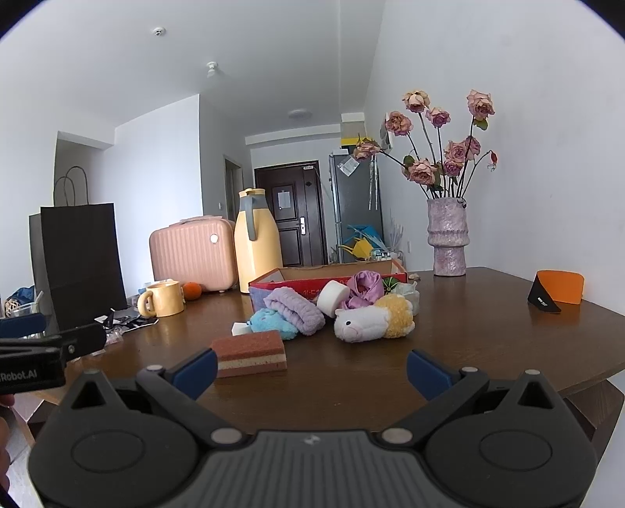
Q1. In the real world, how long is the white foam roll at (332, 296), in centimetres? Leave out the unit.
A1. 5.7

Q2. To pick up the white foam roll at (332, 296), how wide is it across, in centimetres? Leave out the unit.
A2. 4.0

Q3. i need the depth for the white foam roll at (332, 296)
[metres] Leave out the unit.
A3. 0.473

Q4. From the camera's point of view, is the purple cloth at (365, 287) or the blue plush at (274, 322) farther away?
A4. purple cloth

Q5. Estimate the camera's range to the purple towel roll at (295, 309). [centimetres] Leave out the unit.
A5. 45.8

